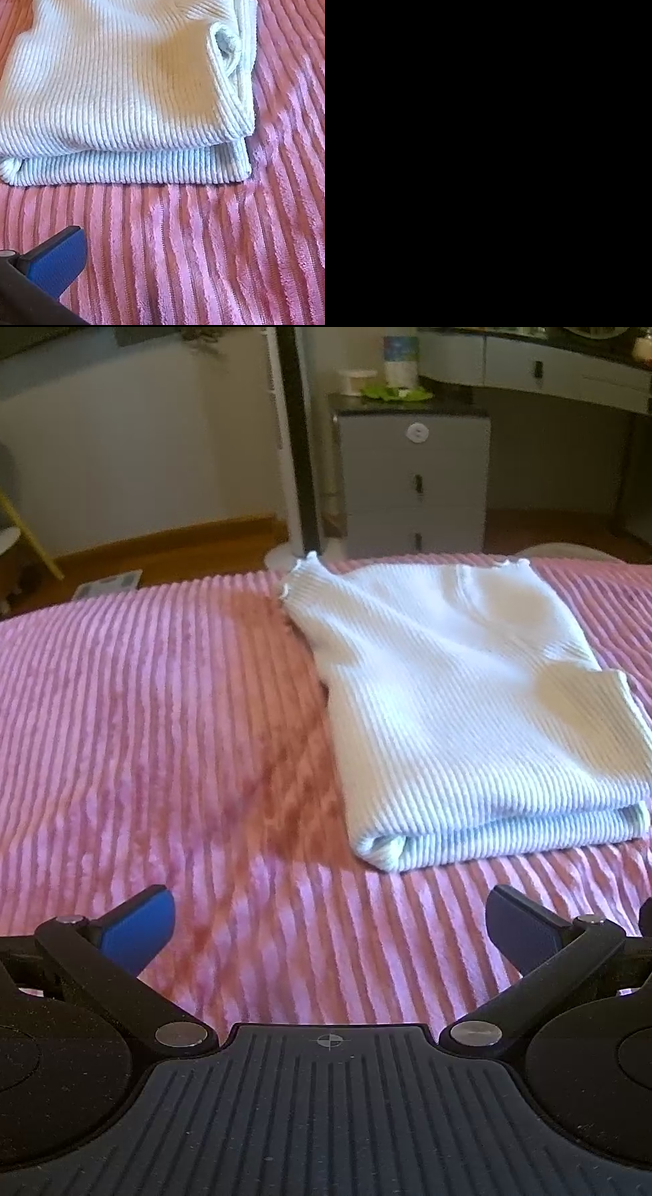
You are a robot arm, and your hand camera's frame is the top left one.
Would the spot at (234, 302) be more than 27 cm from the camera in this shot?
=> no
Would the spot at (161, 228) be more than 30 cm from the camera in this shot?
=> no
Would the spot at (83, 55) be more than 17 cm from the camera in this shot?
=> yes
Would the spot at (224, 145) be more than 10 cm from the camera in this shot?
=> yes
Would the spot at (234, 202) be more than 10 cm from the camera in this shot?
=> yes
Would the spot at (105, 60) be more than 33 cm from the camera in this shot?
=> no
